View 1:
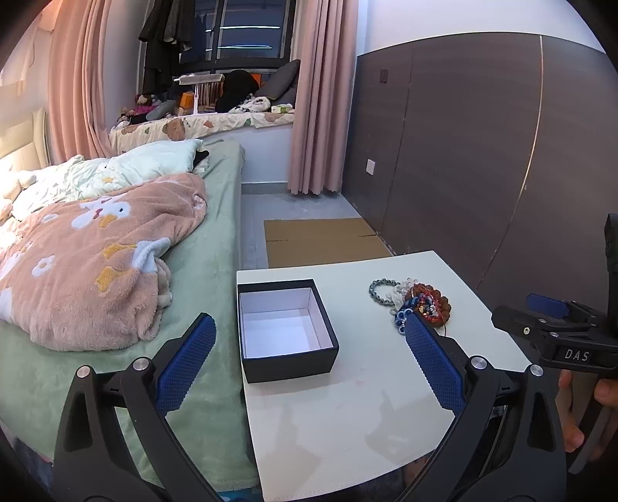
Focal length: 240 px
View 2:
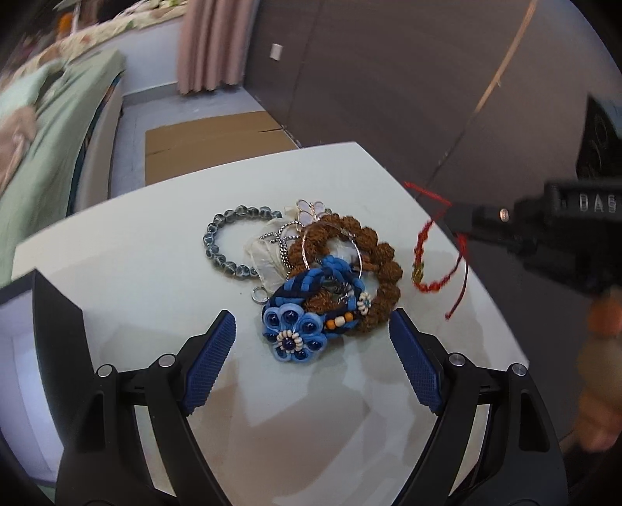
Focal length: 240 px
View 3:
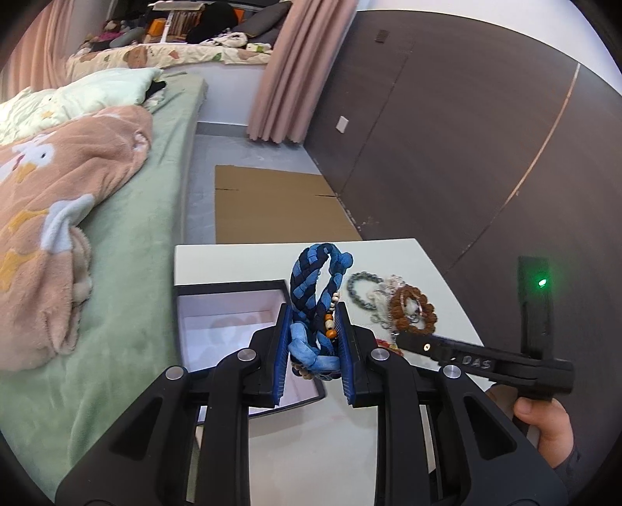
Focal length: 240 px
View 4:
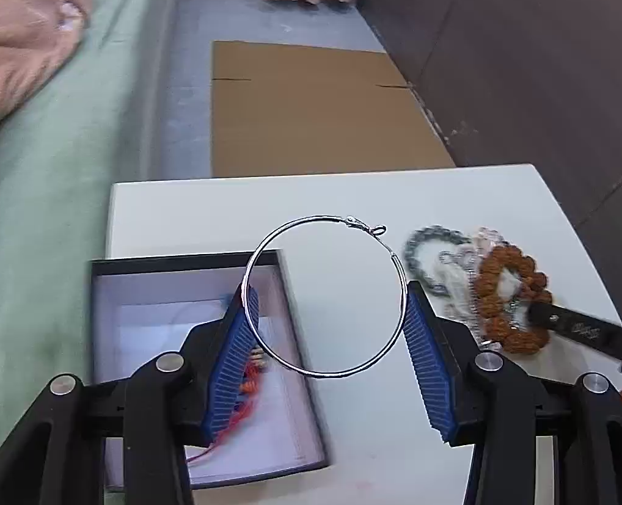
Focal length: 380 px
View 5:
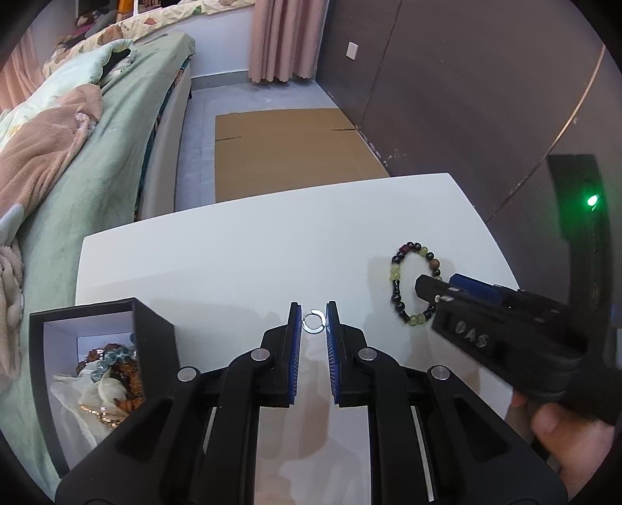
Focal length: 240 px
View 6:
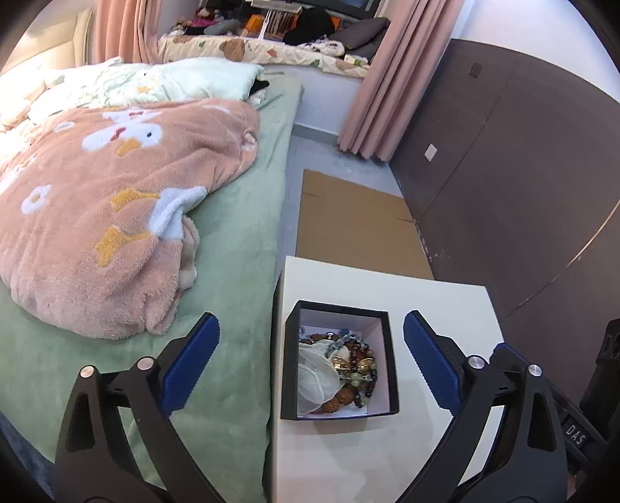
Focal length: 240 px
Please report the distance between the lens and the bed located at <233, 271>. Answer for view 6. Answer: about 30.0 cm
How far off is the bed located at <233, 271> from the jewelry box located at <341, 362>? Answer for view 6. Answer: about 17.7 cm
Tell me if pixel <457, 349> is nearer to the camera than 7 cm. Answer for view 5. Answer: no
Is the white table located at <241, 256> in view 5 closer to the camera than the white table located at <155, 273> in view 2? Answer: no
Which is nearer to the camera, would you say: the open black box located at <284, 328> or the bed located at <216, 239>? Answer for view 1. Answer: the open black box
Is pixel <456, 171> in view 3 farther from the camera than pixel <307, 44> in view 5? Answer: no
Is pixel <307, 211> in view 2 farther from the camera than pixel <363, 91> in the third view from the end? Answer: no
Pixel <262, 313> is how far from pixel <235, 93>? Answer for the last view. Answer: about 62.4 cm
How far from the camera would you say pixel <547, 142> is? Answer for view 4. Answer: about 70.6 cm
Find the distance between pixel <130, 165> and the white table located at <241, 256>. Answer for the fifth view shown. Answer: about 32.6 cm
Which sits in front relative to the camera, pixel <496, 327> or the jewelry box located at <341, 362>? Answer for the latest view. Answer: the jewelry box located at <341, 362>
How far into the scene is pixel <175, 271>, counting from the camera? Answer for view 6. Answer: about 23.6 cm
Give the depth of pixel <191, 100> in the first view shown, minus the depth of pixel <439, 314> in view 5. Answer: 129.5 cm
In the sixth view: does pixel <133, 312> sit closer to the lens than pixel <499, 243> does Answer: yes
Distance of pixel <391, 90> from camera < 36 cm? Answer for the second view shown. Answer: no
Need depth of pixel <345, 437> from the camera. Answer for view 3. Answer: about 18.6 cm
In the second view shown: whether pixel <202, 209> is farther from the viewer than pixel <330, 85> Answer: no
